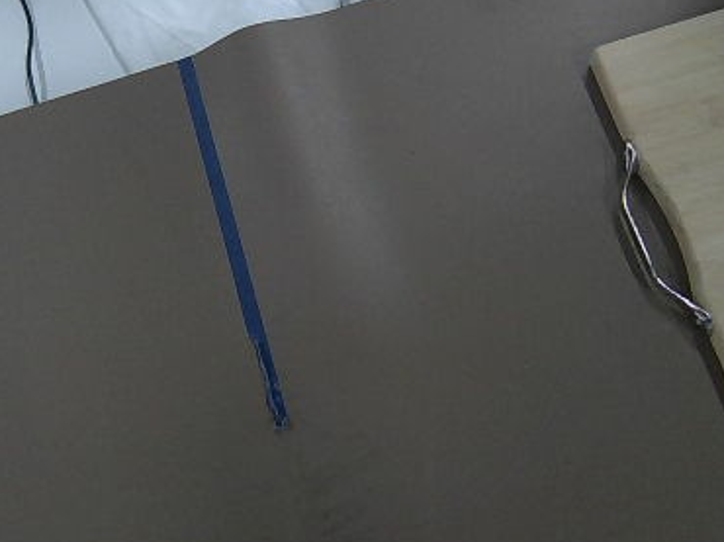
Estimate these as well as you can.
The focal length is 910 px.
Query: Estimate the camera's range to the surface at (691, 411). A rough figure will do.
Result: 49 centimeters
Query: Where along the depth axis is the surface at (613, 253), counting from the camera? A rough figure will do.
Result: 53 centimeters
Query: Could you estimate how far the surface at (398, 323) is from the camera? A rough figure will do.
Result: 52 centimeters
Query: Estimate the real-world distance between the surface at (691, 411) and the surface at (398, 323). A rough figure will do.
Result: 16 centimeters
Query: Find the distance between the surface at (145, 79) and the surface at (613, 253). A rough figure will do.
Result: 31 centimeters
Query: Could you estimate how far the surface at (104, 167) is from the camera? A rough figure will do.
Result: 57 centimeters
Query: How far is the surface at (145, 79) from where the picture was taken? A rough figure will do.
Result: 59 centimeters
